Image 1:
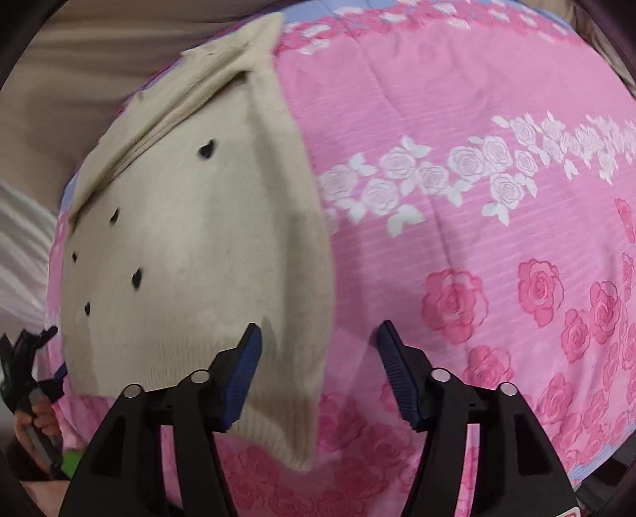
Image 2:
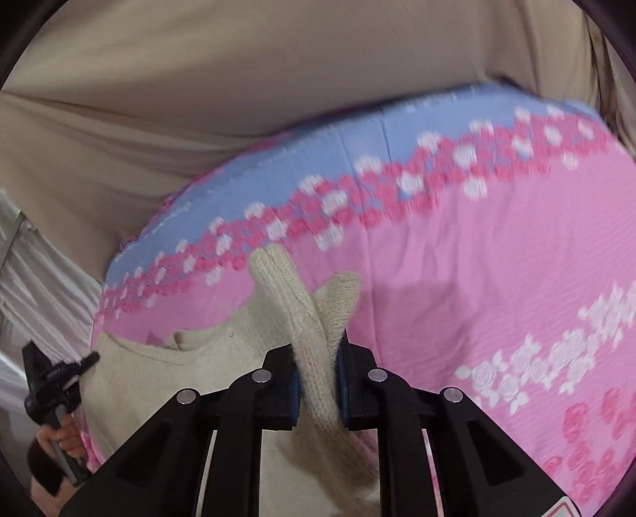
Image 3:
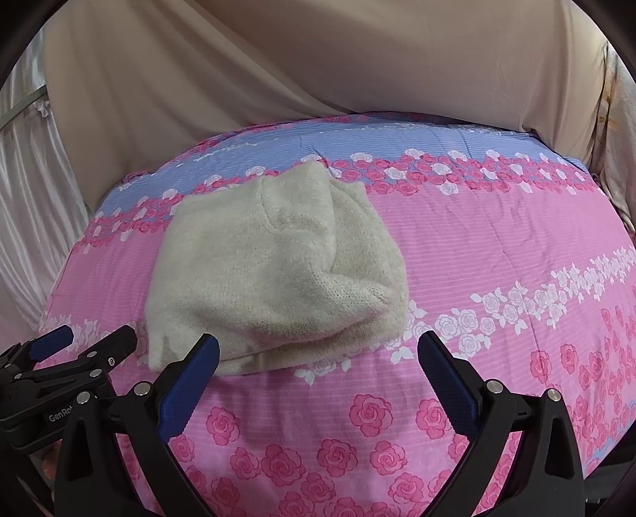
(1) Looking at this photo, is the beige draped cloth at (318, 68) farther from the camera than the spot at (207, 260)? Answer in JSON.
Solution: {"estimate": true}
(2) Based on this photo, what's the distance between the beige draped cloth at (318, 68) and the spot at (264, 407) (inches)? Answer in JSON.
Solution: {"estimate_in": 22.8}
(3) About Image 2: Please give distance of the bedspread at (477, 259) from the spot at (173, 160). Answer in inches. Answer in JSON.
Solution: {"estimate_in": 26.2}
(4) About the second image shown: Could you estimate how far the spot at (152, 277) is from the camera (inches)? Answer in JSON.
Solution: {"estimate_in": 17.9}
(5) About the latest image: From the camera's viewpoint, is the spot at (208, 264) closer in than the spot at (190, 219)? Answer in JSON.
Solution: {"estimate": true}
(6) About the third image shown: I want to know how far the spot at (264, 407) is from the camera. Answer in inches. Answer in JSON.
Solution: {"estimate_in": 7.2}
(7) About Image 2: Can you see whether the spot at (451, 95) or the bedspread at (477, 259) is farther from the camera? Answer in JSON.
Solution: {"estimate": "spot at (451, 95)"}
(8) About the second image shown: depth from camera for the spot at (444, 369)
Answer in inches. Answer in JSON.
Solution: {"estimate_in": 7.1}
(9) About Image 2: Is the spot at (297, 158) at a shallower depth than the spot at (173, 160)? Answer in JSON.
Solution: {"estimate": true}
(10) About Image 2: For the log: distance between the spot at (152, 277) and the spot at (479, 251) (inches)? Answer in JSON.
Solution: {"estimate_in": 23.3}
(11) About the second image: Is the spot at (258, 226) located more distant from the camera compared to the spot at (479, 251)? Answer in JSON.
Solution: {"estimate": true}
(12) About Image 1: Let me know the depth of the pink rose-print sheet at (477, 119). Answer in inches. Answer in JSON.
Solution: {"estimate_in": 4.9}
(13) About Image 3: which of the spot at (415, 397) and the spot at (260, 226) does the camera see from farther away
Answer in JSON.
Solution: {"estimate": "spot at (260, 226)"}
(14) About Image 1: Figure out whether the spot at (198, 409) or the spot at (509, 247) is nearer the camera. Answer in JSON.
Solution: {"estimate": "spot at (198, 409)"}
